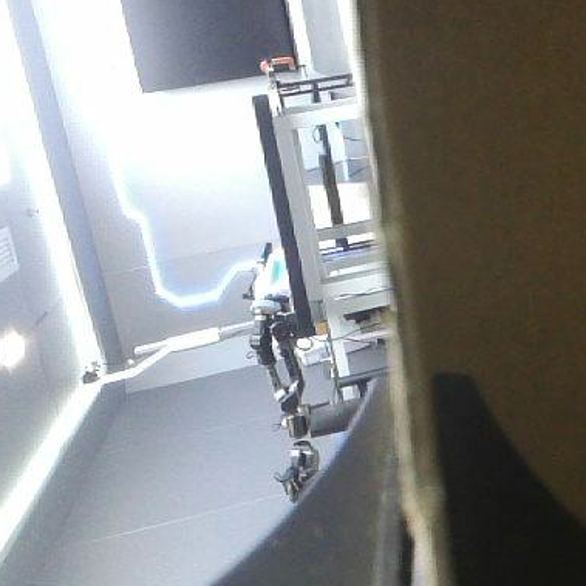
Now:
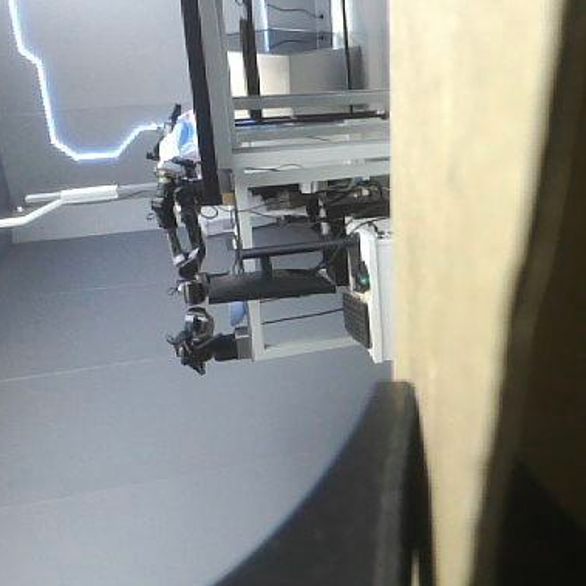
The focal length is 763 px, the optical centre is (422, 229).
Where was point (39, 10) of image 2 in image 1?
[138, 173]
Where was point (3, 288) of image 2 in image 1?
[119, 439]
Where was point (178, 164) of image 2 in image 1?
[272, 301]
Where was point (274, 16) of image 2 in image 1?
[351, 147]
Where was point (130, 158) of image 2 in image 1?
[228, 300]
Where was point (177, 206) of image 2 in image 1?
[274, 341]
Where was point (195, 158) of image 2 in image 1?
[287, 293]
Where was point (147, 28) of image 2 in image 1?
[235, 176]
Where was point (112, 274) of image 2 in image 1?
[219, 415]
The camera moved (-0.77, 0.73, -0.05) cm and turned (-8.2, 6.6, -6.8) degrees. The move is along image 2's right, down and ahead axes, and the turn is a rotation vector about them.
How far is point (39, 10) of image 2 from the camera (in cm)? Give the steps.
Match in image 1: (138, 173)
Lens distortion: small
With the camera's turn undone = (138, 173) rotated by (8.2, -6.6, 6.8) degrees = (41, 14)
Disparity in y = 14 - 10 = 4 px, too small to triangulate
Estimated depth ~ 412.5 cm
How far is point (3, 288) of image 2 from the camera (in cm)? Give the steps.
Match in image 1: (119, 439)
Lens distortion: small
With the camera's turn undone = (119, 439) rotated by (8.2, -6.6, 6.8) degrees = (4, 290)
Disparity in y = 290 - 288 = 2 px, too small to triangulate
Estimated depth ~ 405.8 cm
